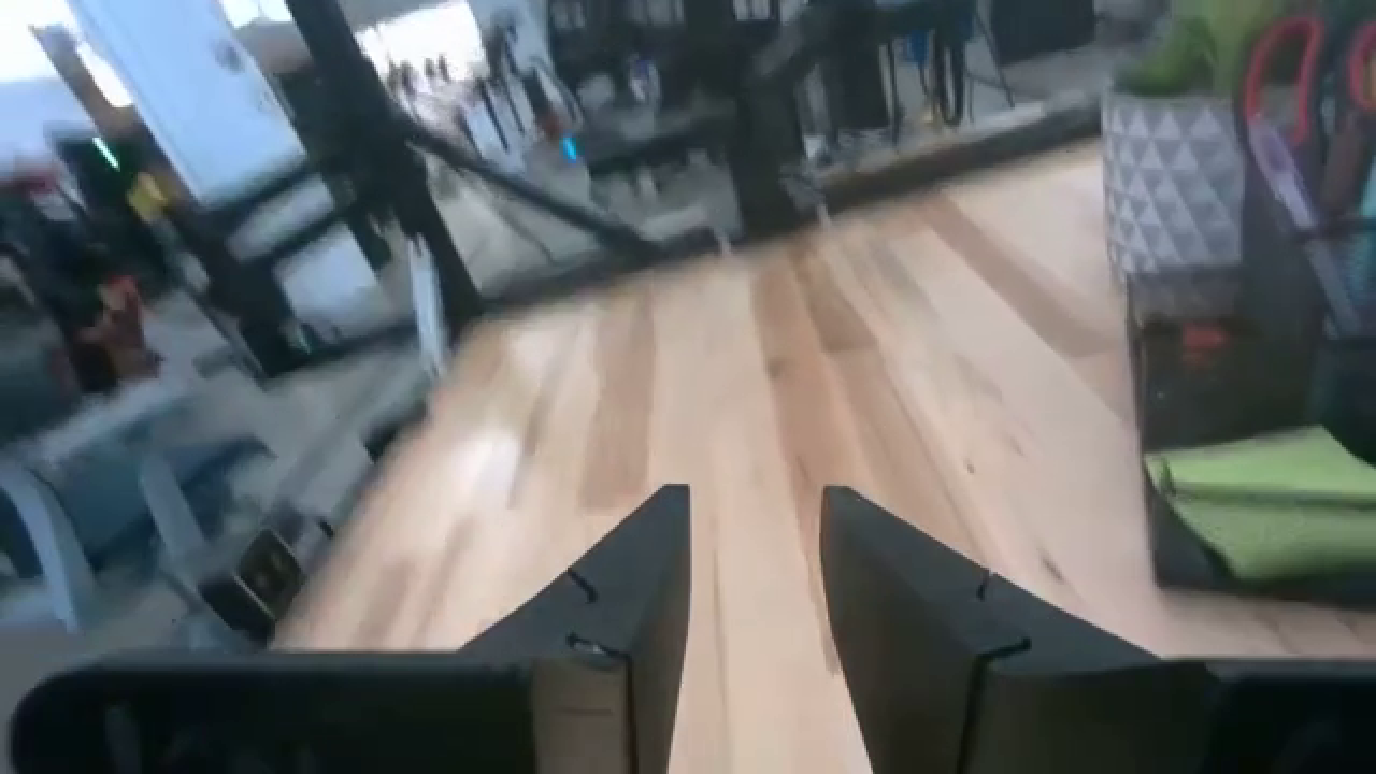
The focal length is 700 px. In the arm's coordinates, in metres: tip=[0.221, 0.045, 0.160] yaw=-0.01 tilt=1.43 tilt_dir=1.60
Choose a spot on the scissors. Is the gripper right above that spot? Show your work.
Scissors: pixel (1295, 52)
Where the gripper would land: below the image
Gap right in the image: about 0.280 m
Gap up in the image: about 0.280 m
Image right, in the arm's axes = (cos(yaw), sin(yaw)) = (cos(-0.01), sin(-0.01)) = (1.000, -0.010)
Image up, in the arm's axes = (-sin(yaw), cos(yaw)) = (0.010, 1.000)
Move = gap right * image right + gap up * image up = 0.280 * (1.000, -0.010) + 0.280 * (0.010, 1.000) = (0.283, 0.277) m
Goal = tip + move = (0.221, 0.045) + (0.283, 0.277) = (0.504, 0.322) m
Length of the move = sqrt(0.283^2 + 0.277^2) = 0.396 m
Lined up (within 0.02 m)? 0.396 >= 0.02, so no
